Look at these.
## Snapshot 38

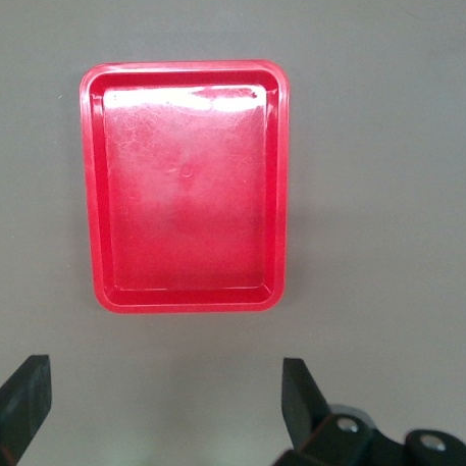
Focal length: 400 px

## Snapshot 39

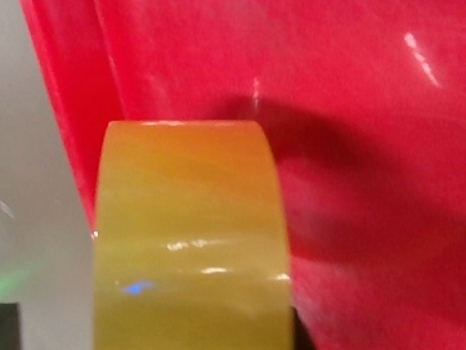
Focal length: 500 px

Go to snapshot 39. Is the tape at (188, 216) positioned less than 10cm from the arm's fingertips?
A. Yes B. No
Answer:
A. Yes
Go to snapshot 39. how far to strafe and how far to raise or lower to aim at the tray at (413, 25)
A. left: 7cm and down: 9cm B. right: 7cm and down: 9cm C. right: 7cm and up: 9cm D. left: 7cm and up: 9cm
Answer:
C. right: 7cm and up: 9cm
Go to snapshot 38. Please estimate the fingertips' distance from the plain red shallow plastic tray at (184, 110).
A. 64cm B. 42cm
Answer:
B. 42cm
